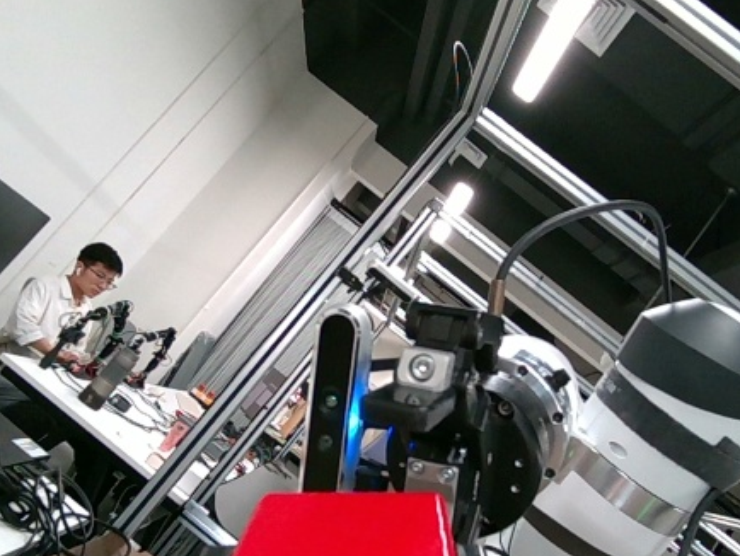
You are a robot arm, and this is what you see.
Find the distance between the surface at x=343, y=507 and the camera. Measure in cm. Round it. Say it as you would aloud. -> sixteen centimetres
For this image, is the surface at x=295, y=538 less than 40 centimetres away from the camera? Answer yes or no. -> yes
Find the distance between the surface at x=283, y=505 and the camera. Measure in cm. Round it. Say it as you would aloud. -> sixteen centimetres
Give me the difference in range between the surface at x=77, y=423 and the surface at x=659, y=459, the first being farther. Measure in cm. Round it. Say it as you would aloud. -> one hundred forty-nine centimetres
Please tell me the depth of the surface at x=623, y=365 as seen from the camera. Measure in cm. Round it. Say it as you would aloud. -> forty centimetres
